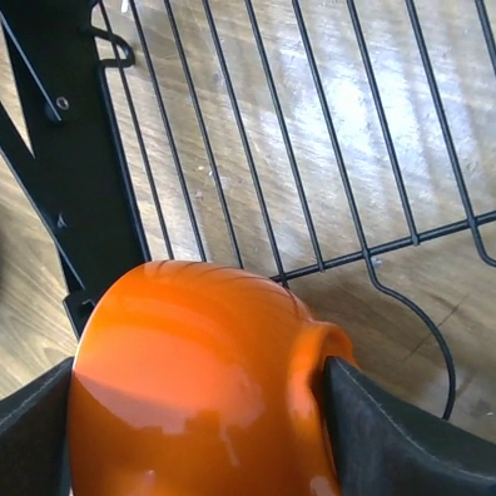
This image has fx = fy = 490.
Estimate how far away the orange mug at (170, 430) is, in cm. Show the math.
Real size: about 6.7 cm
Opposite edges: (69, 424), (327, 441)
Apparent size = sqrt((327 - 69)^2 + (441 - 424)^2) = 259 px
Depth = focal length * real size / apparent size = 490 * 6.7 / 259 = 12.7 cm
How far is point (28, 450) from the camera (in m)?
0.102
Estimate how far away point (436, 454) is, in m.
0.075
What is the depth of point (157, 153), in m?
0.253
